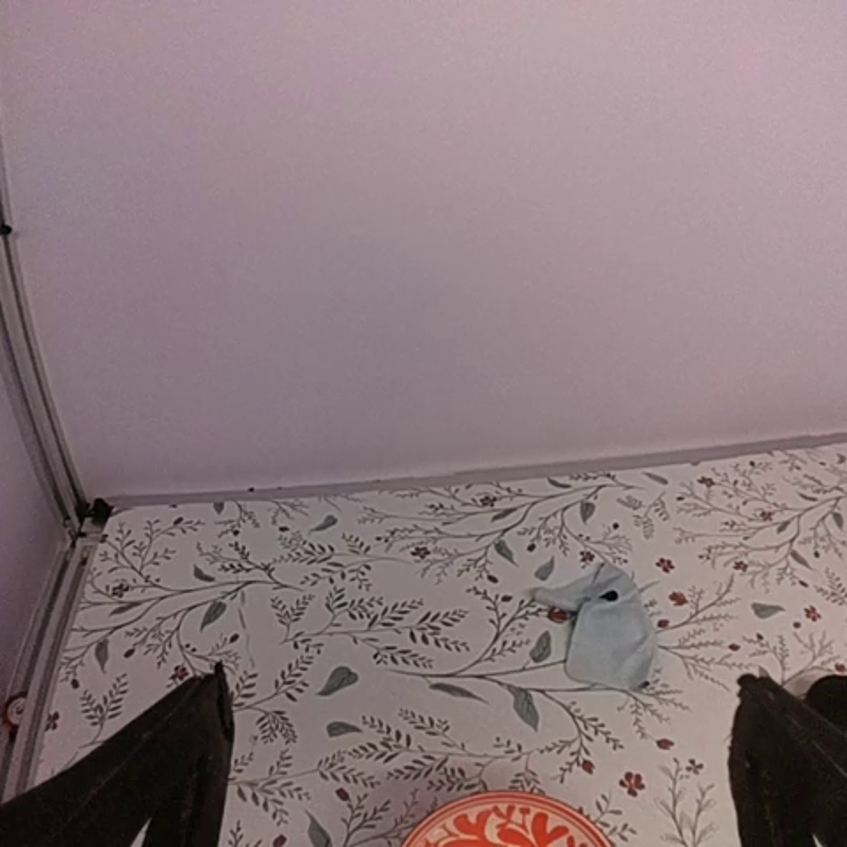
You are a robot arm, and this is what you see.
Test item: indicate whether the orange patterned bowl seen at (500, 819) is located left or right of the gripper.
right
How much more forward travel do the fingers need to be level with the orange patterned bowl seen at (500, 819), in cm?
9.0
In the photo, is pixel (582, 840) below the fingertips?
yes
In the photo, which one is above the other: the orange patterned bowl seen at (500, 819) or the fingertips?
the fingertips
